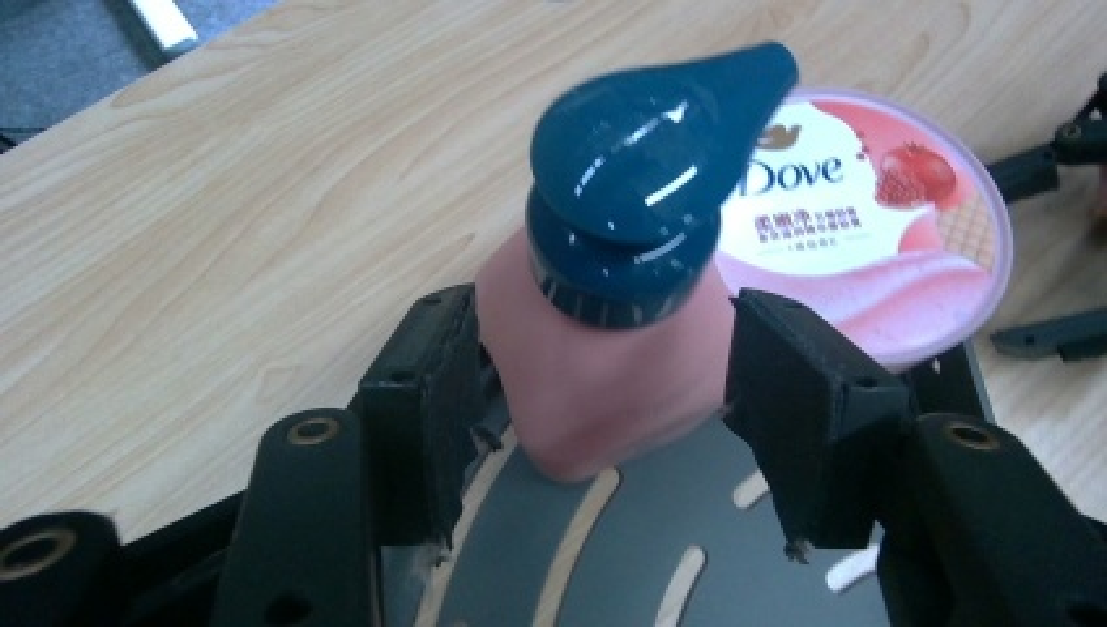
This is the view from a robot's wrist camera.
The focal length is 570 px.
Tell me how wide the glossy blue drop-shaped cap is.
about 3.5 cm
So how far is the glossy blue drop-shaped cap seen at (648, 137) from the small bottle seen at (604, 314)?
about 3.5 cm
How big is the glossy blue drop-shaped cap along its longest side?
about 5.1 cm
